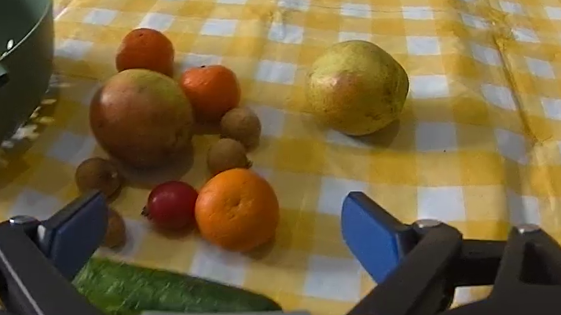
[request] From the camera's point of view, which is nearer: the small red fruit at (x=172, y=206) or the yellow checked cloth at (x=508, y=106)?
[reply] the small red fruit
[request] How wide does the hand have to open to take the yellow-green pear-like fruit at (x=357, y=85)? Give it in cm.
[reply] Maybe 6.9 centimeters.
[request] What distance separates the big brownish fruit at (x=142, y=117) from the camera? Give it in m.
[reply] Maybe 0.270 meters.
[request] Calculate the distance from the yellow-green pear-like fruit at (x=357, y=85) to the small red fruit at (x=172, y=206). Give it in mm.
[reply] Around 134 millimeters.
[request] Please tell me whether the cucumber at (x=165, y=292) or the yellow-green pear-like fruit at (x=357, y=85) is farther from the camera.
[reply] I think the yellow-green pear-like fruit.
